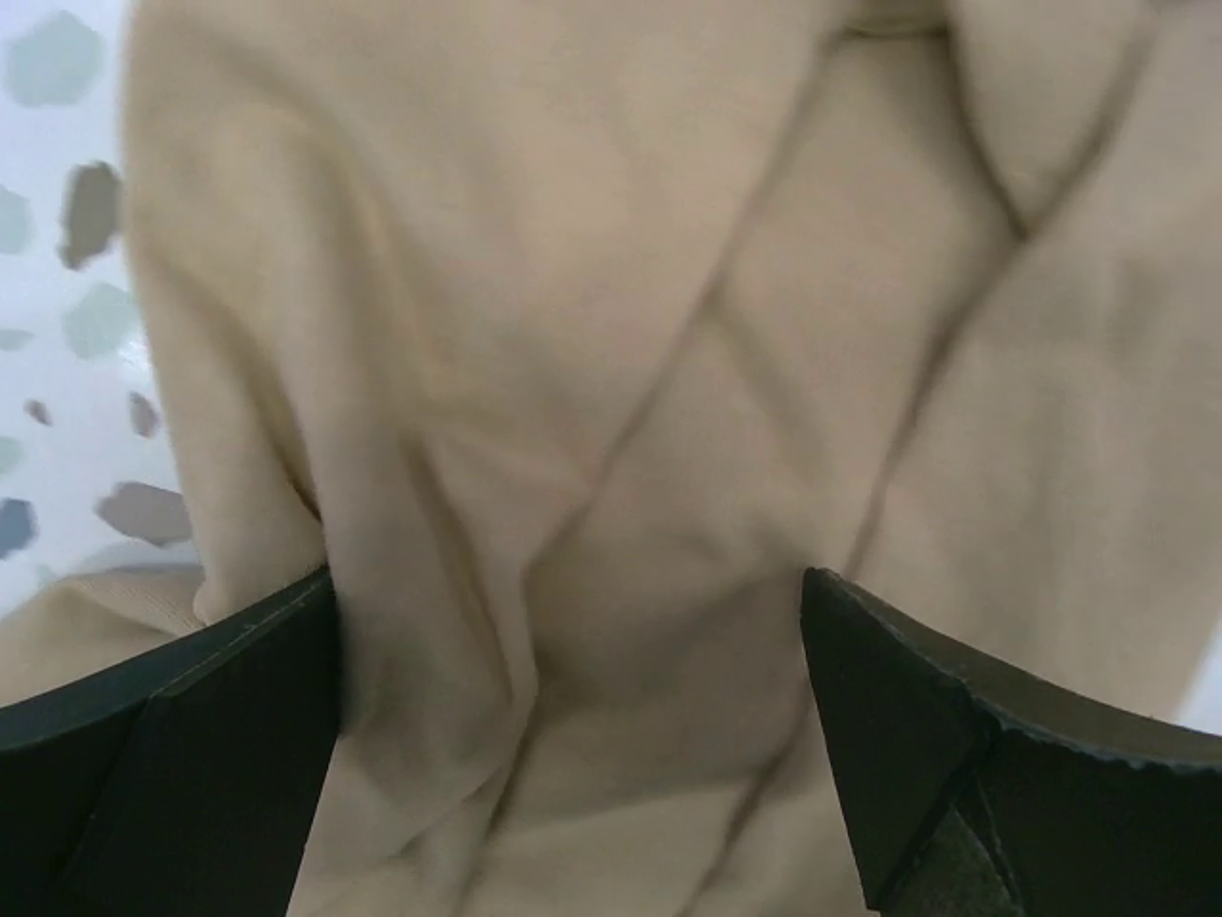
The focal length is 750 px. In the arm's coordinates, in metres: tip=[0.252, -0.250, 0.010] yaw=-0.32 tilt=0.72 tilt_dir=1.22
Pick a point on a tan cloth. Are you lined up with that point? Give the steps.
Tan cloth: pixel (575, 319)
Spot straight below the gripper: (582, 583)
Error right in the picture ≈ -0.001 m
Error up in the picture ≈ 0.052 m
Picture right, in the arm's axes = (cos(yaw), sin(yaw)) = (cos(-0.32), sin(-0.32)) = (0.949, -0.315)
Picture up, in the arm's axes = (-sin(yaw), cos(yaw)) = (0.315, 0.949)
Move = error right × picture right + error up × picture up = -0.001 × (0.949, -0.315) + 0.052 × (0.315, 0.949) = (0.015, 0.050) m
Goal = tip + move = (0.252, -0.250) + (0.015, 0.050) = (0.267, -0.200) m
Distance to move = √(0.015² + 0.050²) = 0.052 m
Lined up (within 0.02 m)? 0.052 ≥ 0.02, so no
